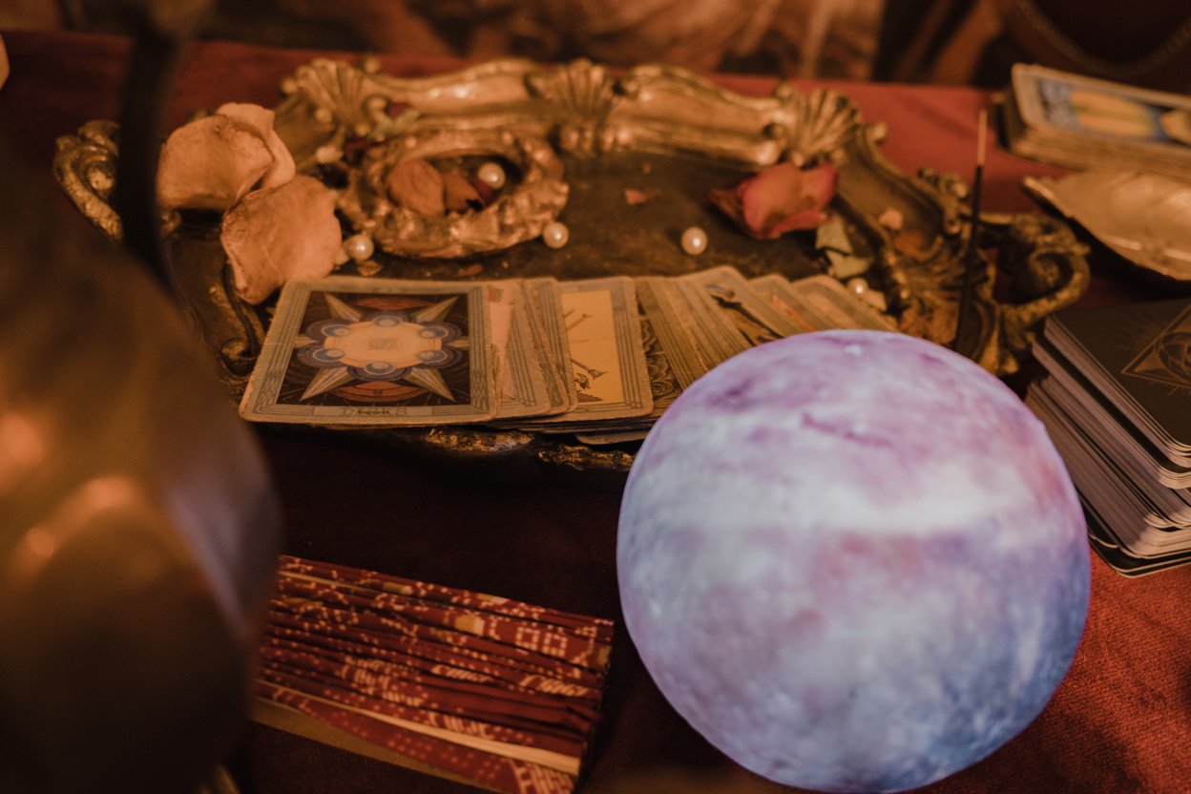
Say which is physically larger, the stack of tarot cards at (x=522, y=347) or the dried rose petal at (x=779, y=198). The stack of tarot cards.
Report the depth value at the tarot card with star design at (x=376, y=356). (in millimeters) 292mm.
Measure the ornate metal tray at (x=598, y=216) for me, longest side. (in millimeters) 374mm.
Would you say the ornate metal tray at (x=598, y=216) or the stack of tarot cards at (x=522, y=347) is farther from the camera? The ornate metal tray.
